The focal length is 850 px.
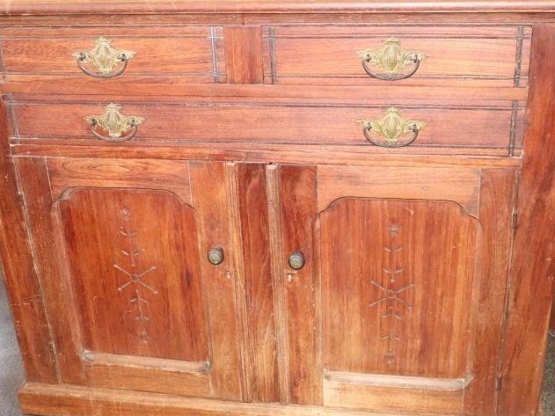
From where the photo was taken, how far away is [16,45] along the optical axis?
1488 mm

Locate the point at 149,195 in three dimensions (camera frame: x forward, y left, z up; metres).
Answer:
(1.61, 0.25, 0.02)

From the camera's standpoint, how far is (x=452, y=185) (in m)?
1.49

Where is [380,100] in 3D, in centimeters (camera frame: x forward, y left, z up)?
(143, -17, 18)

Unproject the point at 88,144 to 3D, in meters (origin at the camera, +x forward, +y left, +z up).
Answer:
(1.56, 0.35, 0.12)

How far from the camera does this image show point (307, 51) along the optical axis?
1.41 m

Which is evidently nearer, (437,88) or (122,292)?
(437,88)

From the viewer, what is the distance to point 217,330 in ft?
5.65

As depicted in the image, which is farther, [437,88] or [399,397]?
[399,397]

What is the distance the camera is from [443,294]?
161cm

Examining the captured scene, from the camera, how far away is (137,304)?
5.67 ft

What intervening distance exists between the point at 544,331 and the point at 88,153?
914 mm

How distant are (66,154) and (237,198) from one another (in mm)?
336

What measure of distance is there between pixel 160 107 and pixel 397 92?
42 centimetres

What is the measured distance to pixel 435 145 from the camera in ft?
4.79

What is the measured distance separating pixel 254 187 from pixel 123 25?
0.38m

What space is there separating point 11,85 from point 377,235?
2.38 ft

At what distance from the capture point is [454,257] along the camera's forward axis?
157 centimetres

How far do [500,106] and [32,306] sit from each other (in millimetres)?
1018

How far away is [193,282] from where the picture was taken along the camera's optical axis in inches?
66.4

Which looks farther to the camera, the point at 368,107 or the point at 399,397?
the point at 399,397
